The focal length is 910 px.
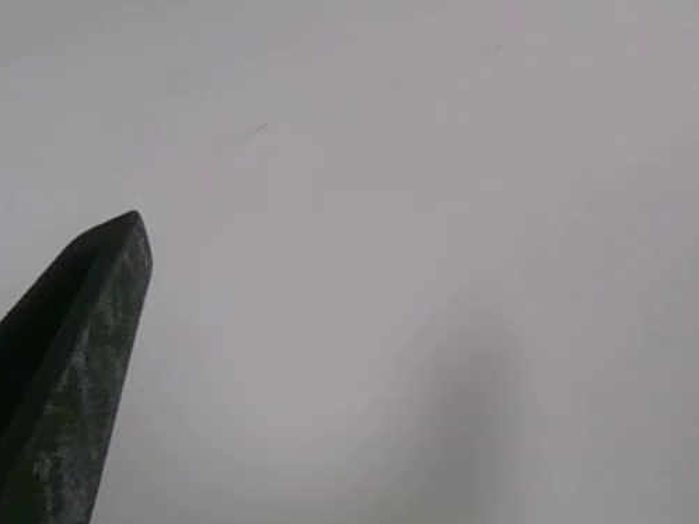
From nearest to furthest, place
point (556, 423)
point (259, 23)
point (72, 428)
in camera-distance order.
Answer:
point (72, 428) < point (556, 423) < point (259, 23)

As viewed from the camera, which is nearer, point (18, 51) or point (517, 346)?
point (517, 346)

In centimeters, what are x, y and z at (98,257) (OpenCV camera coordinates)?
(-3.0, -0.1, 11.1)

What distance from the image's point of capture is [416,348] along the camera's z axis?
23.8 centimetres

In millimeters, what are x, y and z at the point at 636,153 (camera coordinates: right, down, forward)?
(78, -29, 239)

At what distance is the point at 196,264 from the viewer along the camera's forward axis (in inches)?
10.21

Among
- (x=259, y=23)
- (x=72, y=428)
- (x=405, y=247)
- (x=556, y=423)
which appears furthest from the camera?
(x=259, y=23)

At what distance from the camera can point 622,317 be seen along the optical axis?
0.228m

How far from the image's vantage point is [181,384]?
25.0 cm

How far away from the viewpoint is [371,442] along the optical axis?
234mm

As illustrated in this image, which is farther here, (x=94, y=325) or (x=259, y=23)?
(x=259, y=23)

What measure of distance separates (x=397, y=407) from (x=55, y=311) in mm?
145

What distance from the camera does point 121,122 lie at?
278 mm

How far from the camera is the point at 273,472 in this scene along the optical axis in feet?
0.778

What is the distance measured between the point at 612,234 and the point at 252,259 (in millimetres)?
99

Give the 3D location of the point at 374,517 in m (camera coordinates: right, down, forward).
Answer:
(0.007, 0.065, 0.228)

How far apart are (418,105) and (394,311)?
0.198ft

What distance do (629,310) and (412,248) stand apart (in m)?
0.060

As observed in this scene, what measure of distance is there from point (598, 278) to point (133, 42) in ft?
0.523

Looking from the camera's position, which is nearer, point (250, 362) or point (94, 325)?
point (94, 325)

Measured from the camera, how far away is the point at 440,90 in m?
0.257

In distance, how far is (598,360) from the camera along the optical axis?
226 millimetres

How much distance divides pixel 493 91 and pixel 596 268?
5.9cm
